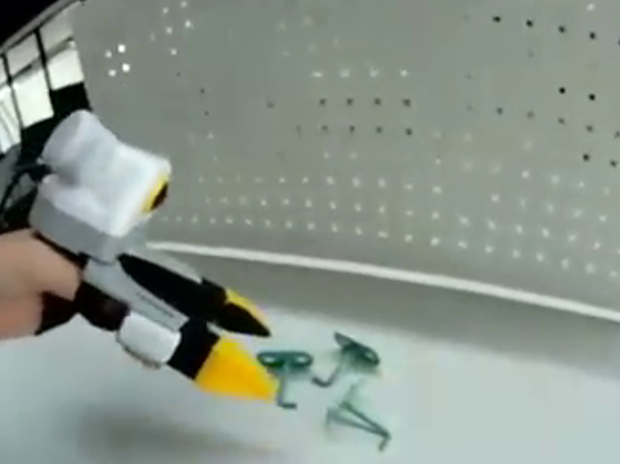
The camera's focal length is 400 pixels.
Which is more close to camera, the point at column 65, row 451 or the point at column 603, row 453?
I'd say the point at column 603, row 453.
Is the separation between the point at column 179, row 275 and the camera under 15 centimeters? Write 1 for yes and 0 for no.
0
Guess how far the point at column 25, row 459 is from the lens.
Looks like 22.7 centimeters.
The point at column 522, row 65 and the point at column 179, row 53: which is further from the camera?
That would be the point at column 179, row 53.
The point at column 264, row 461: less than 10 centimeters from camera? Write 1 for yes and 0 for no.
0
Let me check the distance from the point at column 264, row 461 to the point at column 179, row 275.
Close to 14.2 centimeters.
